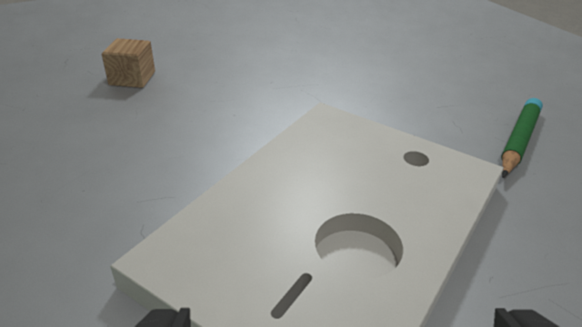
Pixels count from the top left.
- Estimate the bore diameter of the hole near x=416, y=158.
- 1.7 centimetres
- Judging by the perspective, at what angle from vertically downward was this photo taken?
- 53 degrees
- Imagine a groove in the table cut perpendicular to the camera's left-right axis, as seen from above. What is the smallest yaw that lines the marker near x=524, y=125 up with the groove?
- 31 degrees
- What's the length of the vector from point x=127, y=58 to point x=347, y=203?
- 24.1 centimetres
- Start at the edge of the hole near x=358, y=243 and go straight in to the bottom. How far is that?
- 1.4 centimetres
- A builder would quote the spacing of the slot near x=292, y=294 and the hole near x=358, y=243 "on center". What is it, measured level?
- 5.0 centimetres
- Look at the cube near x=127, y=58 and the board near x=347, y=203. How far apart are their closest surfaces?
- 15.3 centimetres
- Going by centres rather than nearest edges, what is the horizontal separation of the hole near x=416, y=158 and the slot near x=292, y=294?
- 14.1 centimetres
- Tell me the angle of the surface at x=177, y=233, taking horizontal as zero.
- 0 degrees
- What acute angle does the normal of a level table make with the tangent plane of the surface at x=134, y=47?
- 90 degrees
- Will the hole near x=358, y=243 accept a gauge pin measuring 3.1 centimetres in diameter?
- yes
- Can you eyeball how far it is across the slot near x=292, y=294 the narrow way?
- 0.6 centimetres
